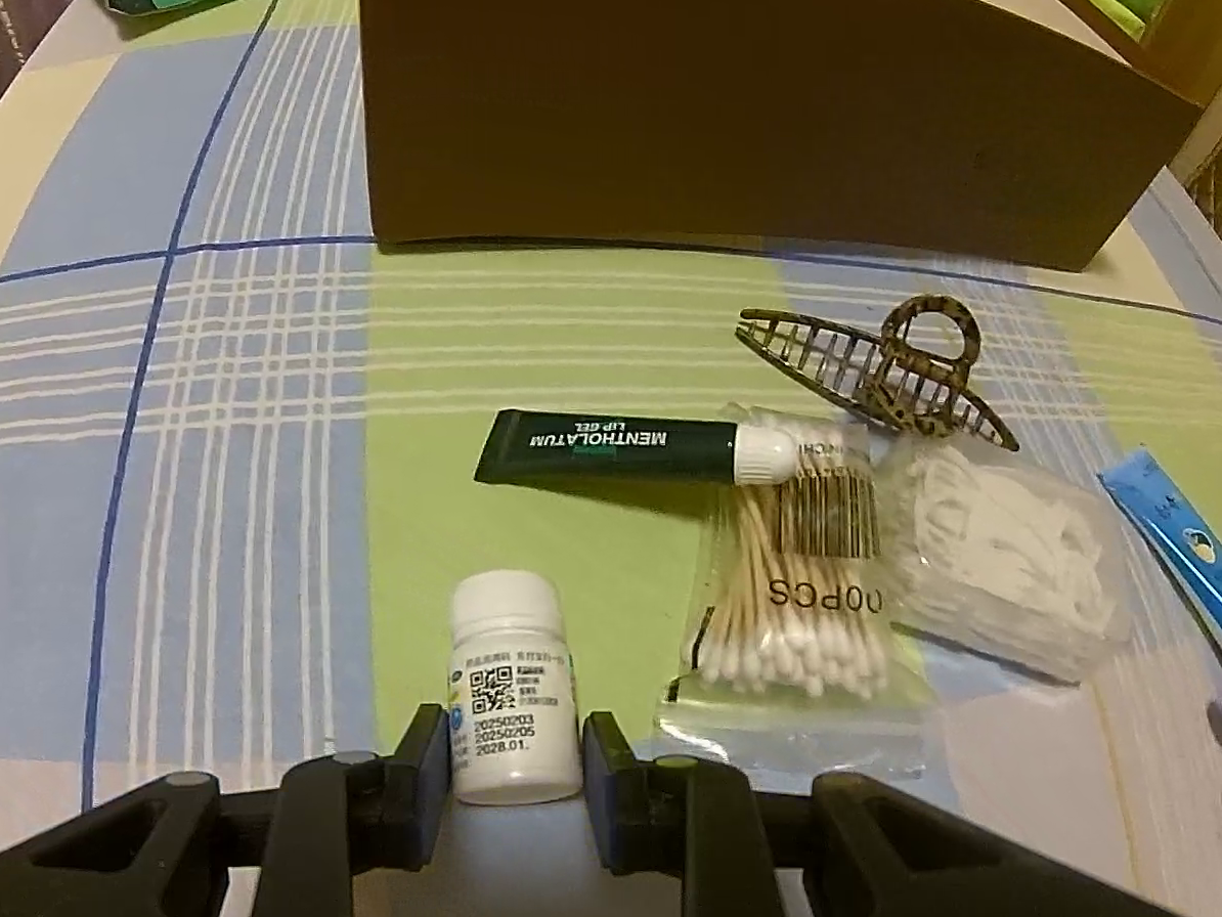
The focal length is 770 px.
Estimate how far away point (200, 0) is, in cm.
31.3
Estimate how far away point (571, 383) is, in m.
0.226
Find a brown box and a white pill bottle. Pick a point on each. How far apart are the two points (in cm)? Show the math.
Brown box: pixel (571, 74), depth ≈ 18.8 cm
White pill bottle: pixel (514, 730), depth ≈ 14.3 cm
Offset across the image ≈ 17.0 cm
Depth offset = 18.8 - 14.3 = 4.5 cm
Total distance = √(offset across the image² + depth offset²) = √(17.0² + 4.5²) = 17.6 cm
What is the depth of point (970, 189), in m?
0.240
